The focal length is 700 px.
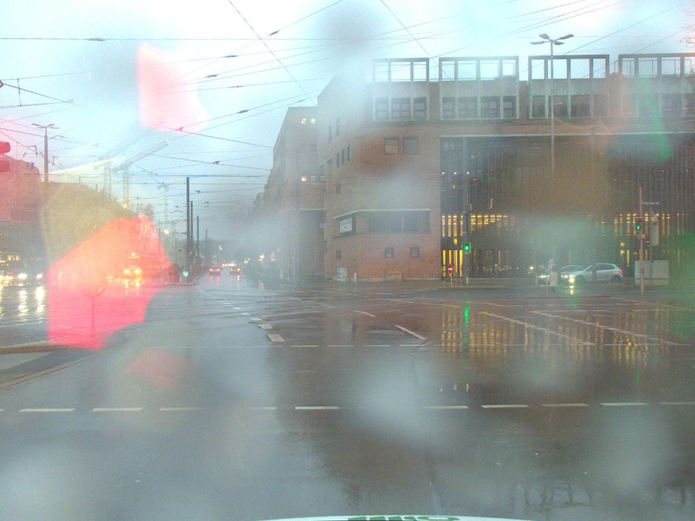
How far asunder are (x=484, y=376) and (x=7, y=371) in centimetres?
676

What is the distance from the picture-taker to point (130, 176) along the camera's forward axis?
10.7 m

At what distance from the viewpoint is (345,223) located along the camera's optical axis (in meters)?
72.8

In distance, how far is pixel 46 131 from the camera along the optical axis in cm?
1032

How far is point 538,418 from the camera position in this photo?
41025 mm

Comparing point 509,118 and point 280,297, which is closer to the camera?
point 509,118

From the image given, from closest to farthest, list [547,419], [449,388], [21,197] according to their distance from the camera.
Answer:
[449,388], [21,197], [547,419]

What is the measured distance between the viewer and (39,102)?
1018cm

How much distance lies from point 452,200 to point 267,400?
59.6 metres

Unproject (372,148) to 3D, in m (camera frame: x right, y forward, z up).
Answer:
(2.33, 66.32, 10.14)

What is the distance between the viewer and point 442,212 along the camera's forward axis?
66.3 meters

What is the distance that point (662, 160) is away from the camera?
1780 inches

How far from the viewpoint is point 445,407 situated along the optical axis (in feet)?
25.0

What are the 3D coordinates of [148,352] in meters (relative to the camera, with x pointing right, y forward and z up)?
(-3.53, 12.56, -1.56)

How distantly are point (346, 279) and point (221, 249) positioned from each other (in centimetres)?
1649

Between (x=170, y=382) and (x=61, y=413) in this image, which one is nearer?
(x=61, y=413)

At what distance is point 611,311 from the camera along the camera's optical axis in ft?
132

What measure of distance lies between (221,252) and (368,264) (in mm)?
15148

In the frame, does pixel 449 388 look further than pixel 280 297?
No

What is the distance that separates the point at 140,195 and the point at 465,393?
5.77m

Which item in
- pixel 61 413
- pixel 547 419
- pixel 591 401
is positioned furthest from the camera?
pixel 547 419

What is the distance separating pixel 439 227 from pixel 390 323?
976 centimetres

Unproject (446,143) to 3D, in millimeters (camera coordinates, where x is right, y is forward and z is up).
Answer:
(10050, 70683, 11303)
